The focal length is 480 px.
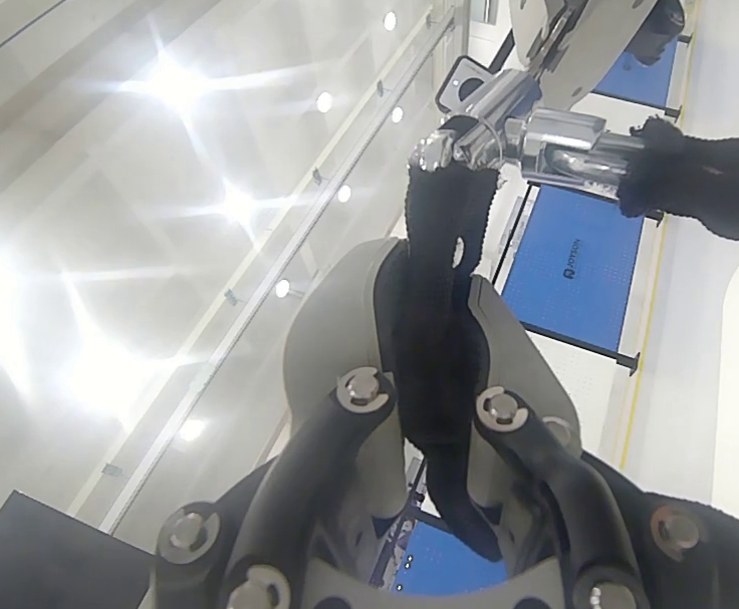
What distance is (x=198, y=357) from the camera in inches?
168.04

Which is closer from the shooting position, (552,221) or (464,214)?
(464,214)

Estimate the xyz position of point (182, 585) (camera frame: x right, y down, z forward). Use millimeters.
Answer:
(-26, 40, 72)

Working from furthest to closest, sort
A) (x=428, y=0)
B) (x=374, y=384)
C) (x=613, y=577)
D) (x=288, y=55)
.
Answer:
(x=428, y=0) → (x=288, y=55) → (x=374, y=384) → (x=613, y=577)

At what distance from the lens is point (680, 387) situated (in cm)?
232.1

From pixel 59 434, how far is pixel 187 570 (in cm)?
441.5

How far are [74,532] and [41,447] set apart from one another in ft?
3.55

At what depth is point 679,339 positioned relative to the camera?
256.7cm

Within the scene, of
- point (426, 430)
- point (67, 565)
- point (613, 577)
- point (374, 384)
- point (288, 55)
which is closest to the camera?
point (613, 577)

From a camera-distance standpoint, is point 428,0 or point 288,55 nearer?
point 288,55

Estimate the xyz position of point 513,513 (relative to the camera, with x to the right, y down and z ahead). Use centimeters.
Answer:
(2.7, 3.9, 8.7)

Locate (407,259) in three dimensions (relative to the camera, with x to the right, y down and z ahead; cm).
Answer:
(0.9, -1.1, 11.9)

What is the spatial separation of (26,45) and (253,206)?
6.328ft

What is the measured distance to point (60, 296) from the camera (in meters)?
3.63

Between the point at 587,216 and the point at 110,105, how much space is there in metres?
3.72

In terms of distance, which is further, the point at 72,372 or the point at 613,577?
the point at 72,372

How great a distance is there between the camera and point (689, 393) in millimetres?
2175

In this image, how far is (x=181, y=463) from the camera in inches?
163.63

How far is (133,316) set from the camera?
3.98 metres

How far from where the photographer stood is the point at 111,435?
4022 mm

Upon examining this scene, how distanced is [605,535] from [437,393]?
0.06 meters

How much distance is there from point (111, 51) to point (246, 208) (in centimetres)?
152.3

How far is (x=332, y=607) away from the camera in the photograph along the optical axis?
66mm
